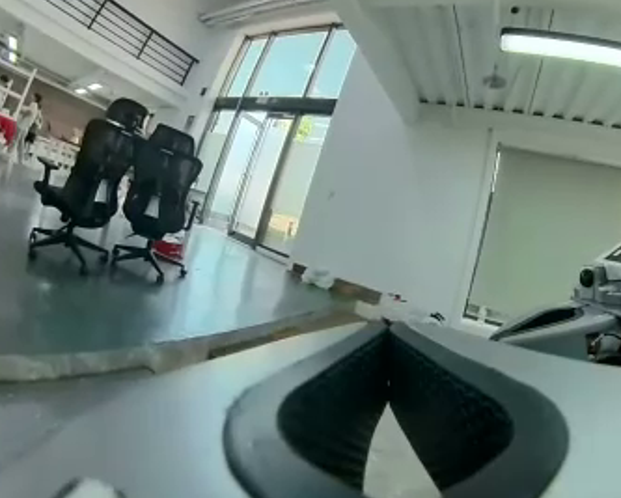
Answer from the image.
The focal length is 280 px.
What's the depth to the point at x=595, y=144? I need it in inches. 79.0 inches from the camera.
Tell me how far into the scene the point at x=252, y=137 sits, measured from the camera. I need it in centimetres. About 533.4 centimetres.
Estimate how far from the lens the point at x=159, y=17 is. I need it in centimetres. Looks like 515.4 centimetres.
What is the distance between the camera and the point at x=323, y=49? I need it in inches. The camera is 178.3 inches from the point at x=323, y=49.
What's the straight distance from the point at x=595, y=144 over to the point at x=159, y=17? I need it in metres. Just about 8.665 metres.
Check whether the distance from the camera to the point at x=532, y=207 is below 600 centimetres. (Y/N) Y
